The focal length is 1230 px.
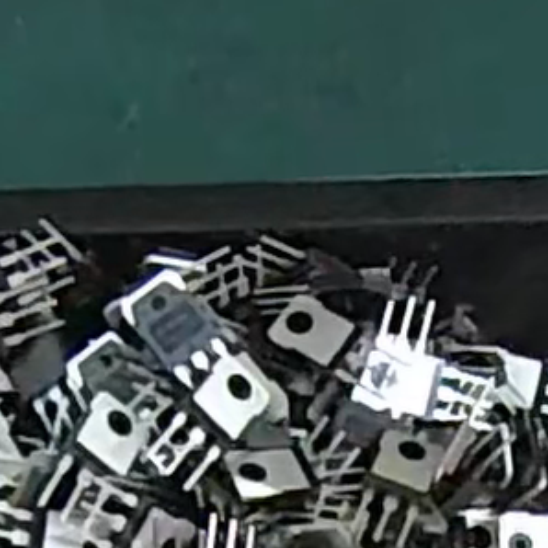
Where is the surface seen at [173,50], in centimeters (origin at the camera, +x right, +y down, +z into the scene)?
(-3.6, -7.9, 43.7)

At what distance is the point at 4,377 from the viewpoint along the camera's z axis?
0.980ft

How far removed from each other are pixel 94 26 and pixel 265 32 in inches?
2.47

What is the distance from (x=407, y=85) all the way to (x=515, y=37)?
4.1 cm

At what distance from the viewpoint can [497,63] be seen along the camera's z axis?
41.3 centimetres

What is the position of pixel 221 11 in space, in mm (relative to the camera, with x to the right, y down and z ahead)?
(-19, -95, 447)

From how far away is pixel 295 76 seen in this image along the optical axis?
424 millimetres

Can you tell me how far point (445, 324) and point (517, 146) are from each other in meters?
0.097

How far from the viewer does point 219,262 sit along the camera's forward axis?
299mm

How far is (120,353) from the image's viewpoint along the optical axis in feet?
0.951

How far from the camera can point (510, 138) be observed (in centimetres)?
39.9

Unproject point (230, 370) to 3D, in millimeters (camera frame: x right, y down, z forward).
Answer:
(-10, 23, 288)

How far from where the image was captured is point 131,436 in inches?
10.86

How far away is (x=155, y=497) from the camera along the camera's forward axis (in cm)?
26.6

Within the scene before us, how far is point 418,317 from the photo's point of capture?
316 mm
